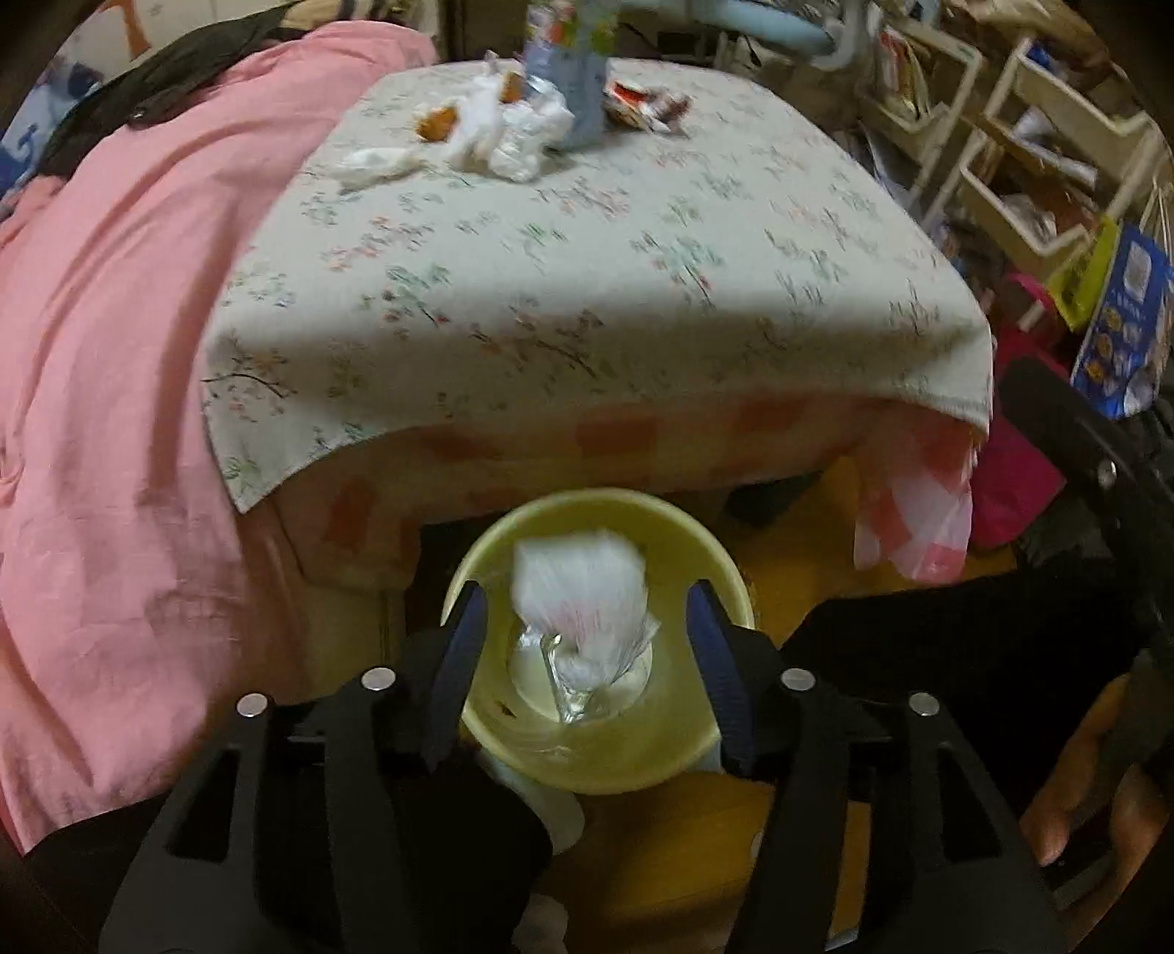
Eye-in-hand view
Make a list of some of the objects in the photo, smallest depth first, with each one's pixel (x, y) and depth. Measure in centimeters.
1. floral tablecloth: [741, 257]; 20.4 cm
2. white crumpled tissue: [360, 169]; 22.8 cm
3. red snack wrapper: [655, 110]; 27.2 cm
4. white crumpled tissue: [585, 595]; 27.4 cm
5. yellow plastic bin: [672, 726]; 33.6 cm

